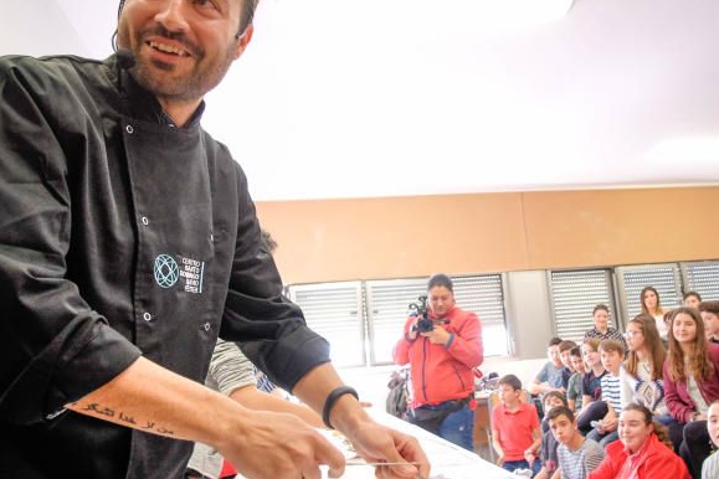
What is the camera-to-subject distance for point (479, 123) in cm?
528

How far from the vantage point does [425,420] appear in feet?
14.9

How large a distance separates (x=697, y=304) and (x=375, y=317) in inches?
131

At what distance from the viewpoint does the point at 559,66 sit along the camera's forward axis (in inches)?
167

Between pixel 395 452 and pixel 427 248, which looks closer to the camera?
pixel 395 452

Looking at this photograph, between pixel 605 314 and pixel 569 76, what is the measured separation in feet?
8.99

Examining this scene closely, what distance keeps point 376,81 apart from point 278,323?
11.7 ft

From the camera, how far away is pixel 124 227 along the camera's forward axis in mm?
883

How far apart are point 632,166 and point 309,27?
4416mm

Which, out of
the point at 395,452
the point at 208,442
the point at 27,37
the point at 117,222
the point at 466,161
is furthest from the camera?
the point at 466,161

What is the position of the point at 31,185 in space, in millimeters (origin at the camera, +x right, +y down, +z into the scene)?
(-354, -58, 756)

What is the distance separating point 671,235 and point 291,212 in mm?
4450

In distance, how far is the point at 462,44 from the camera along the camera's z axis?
3936mm

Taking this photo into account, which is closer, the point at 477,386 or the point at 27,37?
the point at 27,37

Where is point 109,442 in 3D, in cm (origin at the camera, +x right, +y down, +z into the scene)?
(-29, 24, 81)

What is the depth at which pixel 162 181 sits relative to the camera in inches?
37.7

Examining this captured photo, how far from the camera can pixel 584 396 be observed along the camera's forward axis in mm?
5181

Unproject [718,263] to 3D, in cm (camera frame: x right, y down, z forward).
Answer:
(439, 30, 751)

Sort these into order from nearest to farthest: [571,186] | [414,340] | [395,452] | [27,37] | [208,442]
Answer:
[208,442] < [395,452] < [27,37] < [414,340] < [571,186]

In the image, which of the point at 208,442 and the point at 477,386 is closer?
the point at 208,442

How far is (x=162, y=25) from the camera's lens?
36.9 inches

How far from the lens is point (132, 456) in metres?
0.81

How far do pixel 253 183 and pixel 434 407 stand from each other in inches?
122
